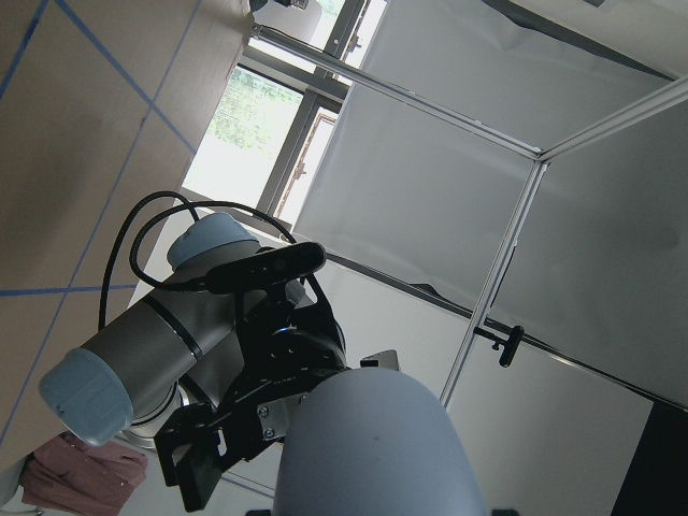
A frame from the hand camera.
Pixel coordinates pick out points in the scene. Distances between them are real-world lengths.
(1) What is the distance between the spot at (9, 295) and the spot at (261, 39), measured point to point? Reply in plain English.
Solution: 96.8cm
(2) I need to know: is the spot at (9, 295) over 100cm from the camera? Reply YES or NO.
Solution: NO.
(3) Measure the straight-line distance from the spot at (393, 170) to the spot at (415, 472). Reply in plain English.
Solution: Straight line: 269.3cm.
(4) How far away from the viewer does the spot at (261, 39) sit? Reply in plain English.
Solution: Close to 140.7cm.
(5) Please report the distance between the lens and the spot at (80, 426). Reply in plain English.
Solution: It's 44.5cm away.
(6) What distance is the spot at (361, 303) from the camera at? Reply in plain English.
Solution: Maybe 266.2cm.
